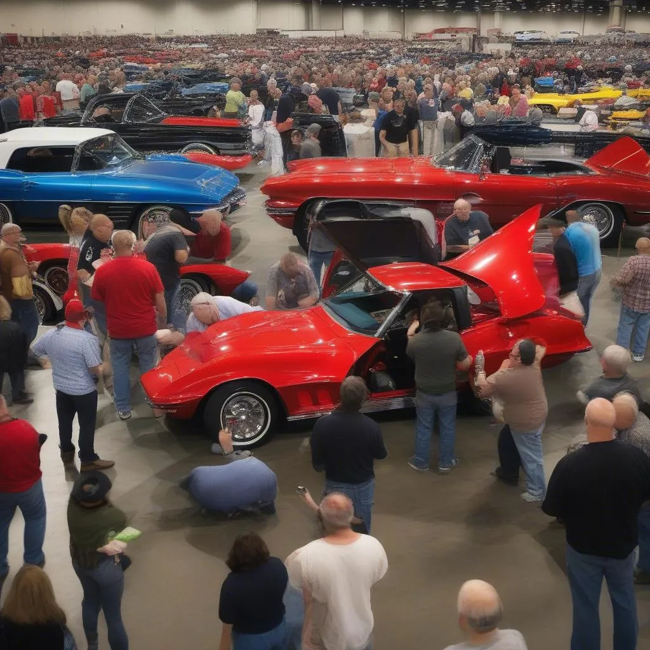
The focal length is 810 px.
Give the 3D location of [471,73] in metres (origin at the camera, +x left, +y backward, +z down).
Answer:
(-4.78, -26.41, -8.20)

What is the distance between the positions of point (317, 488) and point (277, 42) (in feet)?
101

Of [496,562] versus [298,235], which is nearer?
[496,562]

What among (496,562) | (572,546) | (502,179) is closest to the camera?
(572,546)

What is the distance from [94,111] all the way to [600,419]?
1360cm

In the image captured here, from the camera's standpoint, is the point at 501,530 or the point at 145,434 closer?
the point at 501,530

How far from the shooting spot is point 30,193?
11.3 meters

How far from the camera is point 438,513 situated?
5.84m

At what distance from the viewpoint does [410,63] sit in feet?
102

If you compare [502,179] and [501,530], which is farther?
[502,179]

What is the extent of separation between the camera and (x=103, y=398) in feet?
25.3

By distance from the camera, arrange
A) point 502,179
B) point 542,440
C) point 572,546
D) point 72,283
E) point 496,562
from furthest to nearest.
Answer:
point 502,179 > point 72,283 > point 542,440 > point 496,562 > point 572,546

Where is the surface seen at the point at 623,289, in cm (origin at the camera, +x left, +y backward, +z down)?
(-292, -793, -35)

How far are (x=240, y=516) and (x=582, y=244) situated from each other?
4.64 meters

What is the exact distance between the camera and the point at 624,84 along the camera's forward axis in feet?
98.1

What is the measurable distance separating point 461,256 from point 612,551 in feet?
13.5

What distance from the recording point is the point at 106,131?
40.0ft

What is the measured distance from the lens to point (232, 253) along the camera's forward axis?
11.7 m

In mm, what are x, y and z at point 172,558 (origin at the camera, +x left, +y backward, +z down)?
(1014, -5371, 1549)

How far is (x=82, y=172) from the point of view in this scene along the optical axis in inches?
449

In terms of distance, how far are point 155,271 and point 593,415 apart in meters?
4.13

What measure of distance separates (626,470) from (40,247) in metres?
7.22

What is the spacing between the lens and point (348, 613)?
3.72 metres
